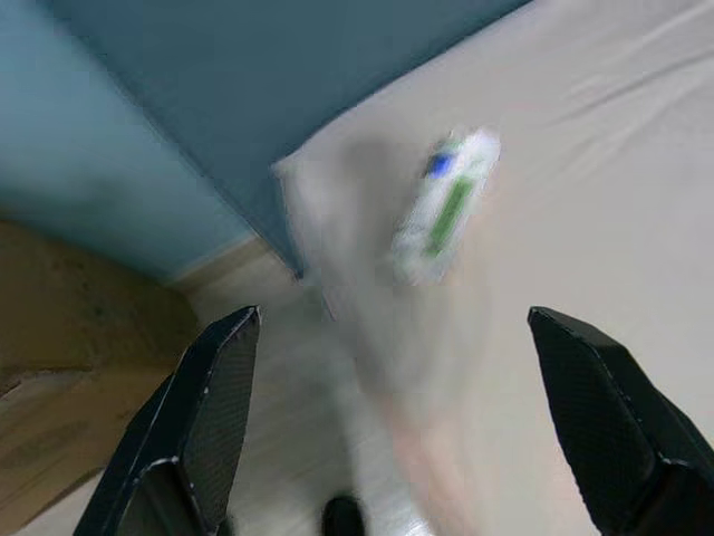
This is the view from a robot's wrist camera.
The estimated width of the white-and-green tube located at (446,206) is 4.6 centimetres.
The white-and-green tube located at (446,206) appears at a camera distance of 36.1 centimetres.
